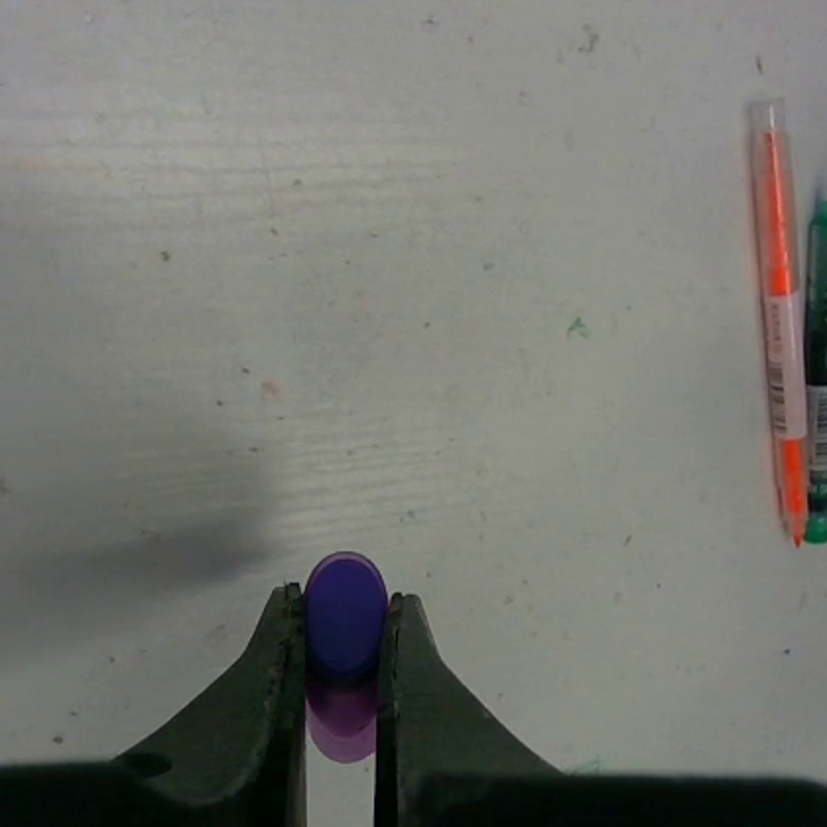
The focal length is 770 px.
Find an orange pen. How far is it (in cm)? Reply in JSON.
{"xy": [772, 148], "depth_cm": 21.0}
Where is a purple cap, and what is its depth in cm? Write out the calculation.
Location: (347, 599)
Edges: (306, 617), (384, 617)
Span in the image = 384 - 306 = 78 px
Actual span: about 1.3 cm
Depth = focal length * actual span / span in the image = 770 * 1.3 / 78 = 12.8 cm
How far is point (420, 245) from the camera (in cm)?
17.4
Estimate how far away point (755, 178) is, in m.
0.215
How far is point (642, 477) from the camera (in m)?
0.227
